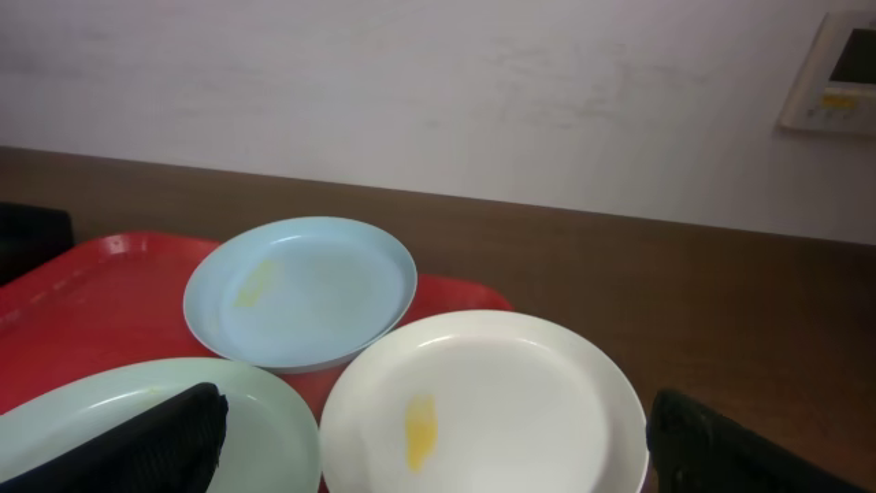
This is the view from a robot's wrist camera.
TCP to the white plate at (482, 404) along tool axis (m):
0.146
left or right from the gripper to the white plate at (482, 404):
right
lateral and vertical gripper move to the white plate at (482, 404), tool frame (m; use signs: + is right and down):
(0.030, 0.141)
